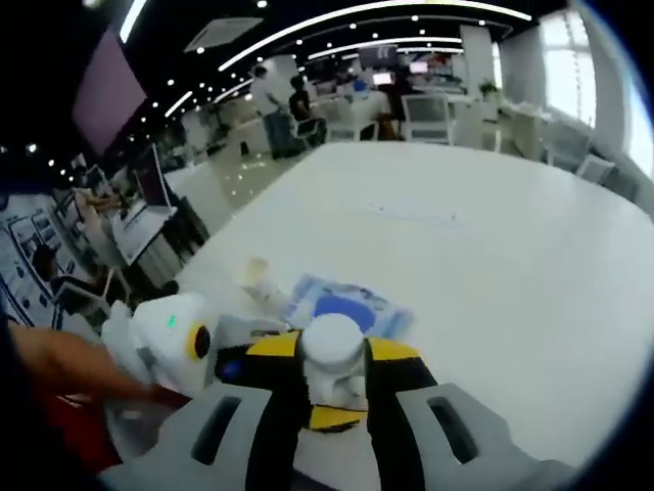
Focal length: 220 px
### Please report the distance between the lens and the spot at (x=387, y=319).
32.9 cm

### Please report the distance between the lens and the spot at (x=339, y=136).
239.8 cm

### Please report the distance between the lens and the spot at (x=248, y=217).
70.8 cm

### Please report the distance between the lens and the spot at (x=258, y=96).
293.4 cm

